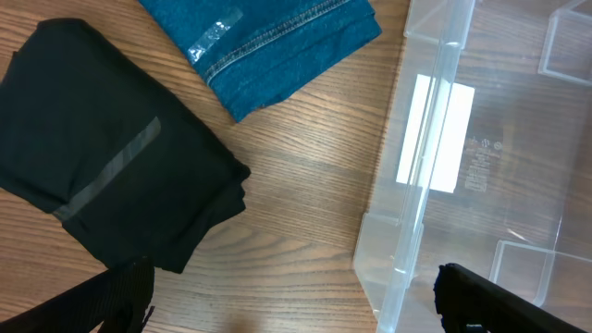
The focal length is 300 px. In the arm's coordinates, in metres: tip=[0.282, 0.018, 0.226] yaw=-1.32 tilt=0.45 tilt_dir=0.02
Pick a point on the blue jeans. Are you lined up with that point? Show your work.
Blue jeans: at (260, 45)
Going straight down, the gripper lands at: (272, 193)
Error right in the picture ≈ -0.014 m
Error up in the picture ≈ 0.143 m
Picture right, in the arm's axes = (cos(yaw), sin(yaw)) = (cos(-1.32), sin(-1.32)) = (0.248, -0.969)
Picture up, in the arm's axes = (-sin(yaw), cos(yaw)) = (0.969, 0.248)
Move = error right × picture right + error up × picture up = -0.014 × (0.248, -0.969) + 0.143 × (0.969, 0.248) = (0.135, 0.049) m
New position = tip + move = (0.282, 0.018) + (0.135, 0.049) = (0.417, 0.067) m
Length of the move = √(0.135² + 0.049²) = 0.144 m
Lined up (within 0.02 m)? 0.144 ≥ 0.02, so no
